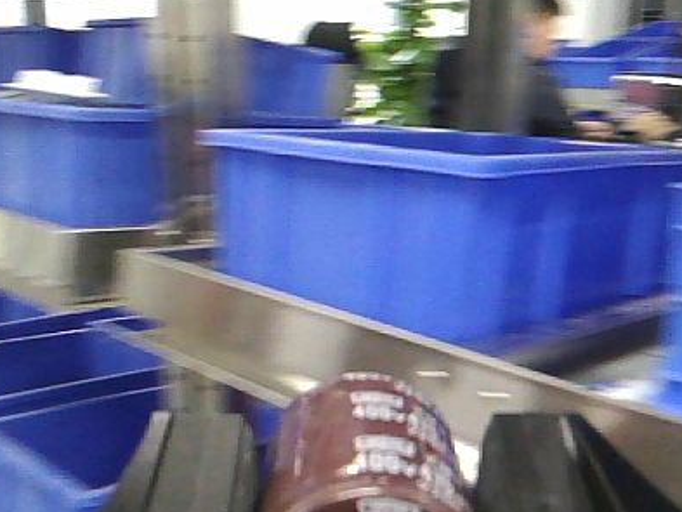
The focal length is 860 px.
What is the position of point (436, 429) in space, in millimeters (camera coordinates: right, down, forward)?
(15, 26, 130)

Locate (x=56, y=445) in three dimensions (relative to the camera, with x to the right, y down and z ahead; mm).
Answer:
(-525, 350, 1608)

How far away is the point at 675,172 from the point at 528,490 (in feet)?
2.773

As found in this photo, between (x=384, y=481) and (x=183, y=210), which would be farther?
(x=183, y=210)

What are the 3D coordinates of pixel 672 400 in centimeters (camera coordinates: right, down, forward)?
(22.1, 9.6, 56.6)

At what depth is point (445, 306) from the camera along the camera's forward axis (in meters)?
0.704

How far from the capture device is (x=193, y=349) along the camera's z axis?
929 millimetres

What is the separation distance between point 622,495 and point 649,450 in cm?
49.7

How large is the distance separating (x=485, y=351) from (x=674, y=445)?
18.0 cm

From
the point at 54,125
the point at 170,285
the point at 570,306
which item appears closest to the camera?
the point at 570,306

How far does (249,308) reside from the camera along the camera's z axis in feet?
2.796

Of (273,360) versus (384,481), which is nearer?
(384,481)

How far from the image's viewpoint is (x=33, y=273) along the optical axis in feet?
3.939

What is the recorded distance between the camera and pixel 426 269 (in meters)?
0.713

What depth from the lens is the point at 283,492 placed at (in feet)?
0.363

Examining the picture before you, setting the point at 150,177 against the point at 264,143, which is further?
the point at 150,177

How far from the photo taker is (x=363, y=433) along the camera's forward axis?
4.74 inches

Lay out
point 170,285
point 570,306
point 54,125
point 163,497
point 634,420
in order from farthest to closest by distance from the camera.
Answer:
1. point 54,125
2. point 170,285
3. point 570,306
4. point 634,420
5. point 163,497

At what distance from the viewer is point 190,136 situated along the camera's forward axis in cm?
103.6

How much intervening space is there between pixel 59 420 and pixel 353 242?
1052 millimetres

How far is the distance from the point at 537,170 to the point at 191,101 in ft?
1.574

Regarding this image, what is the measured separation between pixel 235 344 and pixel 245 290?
0.067m

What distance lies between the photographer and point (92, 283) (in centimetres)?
115.5
